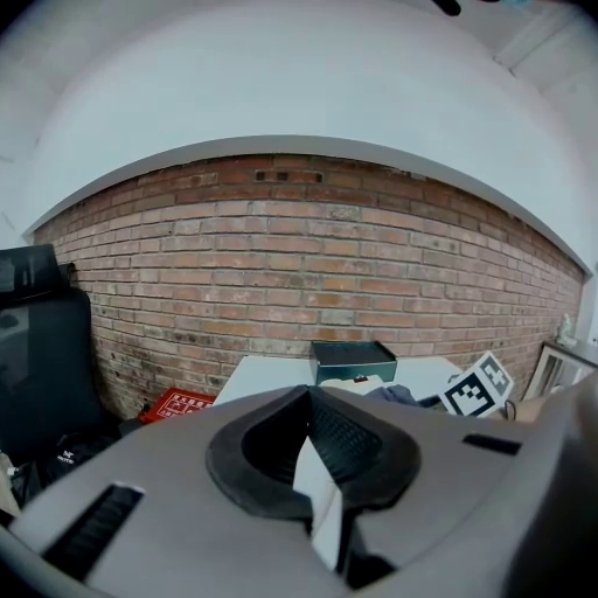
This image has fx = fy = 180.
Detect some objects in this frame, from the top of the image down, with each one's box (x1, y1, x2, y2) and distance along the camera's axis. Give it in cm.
dark green box: [311, 341, 397, 384]; 48.2 cm
dark blue cloth: [364, 385, 420, 406]; 28.9 cm
red sign: [139, 388, 216, 424]; 56.5 cm

